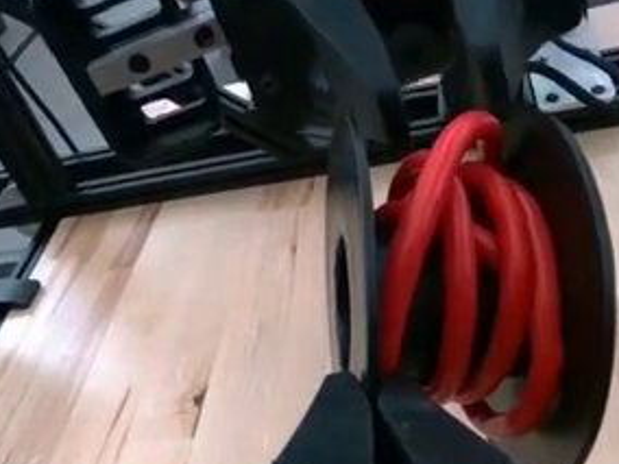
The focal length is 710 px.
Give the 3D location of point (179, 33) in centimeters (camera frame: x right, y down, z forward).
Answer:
(-3.5, -5.3, 19.5)

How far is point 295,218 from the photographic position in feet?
1.68

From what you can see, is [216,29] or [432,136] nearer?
[216,29]

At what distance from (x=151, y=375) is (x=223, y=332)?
0.05 m

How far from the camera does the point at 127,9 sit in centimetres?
20.2

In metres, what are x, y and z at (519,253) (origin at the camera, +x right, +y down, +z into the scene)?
(0.034, 0.004, 0.116)

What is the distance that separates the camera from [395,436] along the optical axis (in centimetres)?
8.0

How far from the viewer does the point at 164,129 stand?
0.708 feet

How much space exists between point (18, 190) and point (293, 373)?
0.34 m

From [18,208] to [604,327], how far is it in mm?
578

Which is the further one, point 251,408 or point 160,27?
point 251,408

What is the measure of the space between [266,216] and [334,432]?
1.456 feet

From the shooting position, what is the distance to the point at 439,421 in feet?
0.28

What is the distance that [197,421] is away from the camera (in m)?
0.39

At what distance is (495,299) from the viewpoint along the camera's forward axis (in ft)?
0.39

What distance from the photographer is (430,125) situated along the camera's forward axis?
526mm

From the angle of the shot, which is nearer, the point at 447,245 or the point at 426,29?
the point at 447,245

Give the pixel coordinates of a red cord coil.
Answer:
(460, 262)
